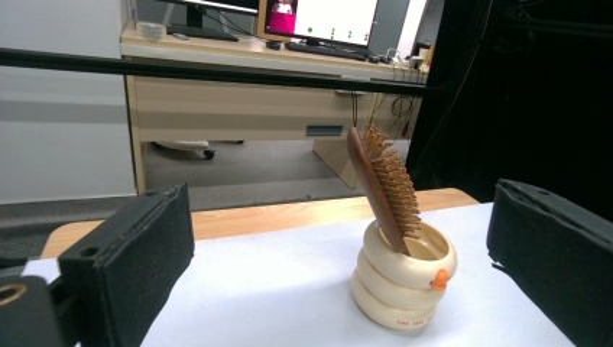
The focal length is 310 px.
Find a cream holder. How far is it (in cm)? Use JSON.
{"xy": [399, 282], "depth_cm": 31.8}
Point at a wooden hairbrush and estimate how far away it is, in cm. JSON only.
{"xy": [383, 177], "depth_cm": 27.5}
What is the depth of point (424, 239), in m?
0.371
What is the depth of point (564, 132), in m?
1.210
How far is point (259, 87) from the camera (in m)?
1.419
